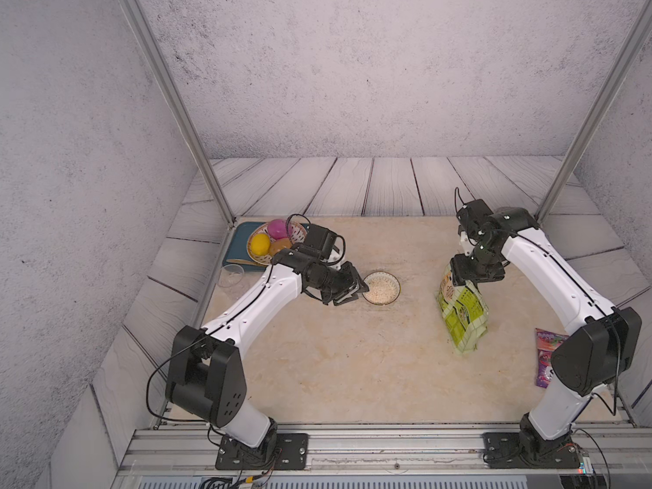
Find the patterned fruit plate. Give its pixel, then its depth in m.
(298, 228), 1.162 m
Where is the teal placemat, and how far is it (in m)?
(236, 248), 1.137 m
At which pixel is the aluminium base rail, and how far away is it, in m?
(332, 450), 0.758 m
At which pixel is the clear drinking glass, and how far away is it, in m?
(229, 275), 1.030 m
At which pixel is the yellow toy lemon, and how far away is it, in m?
(260, 242), 1.094 m
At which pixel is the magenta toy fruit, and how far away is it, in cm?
(277, 228), 111.7 cm
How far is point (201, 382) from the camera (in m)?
0.460
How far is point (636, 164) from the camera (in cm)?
83.3
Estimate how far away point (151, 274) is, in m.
0.820
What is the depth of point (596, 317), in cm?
46.2
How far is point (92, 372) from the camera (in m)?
0.655
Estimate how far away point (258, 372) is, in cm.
87.0
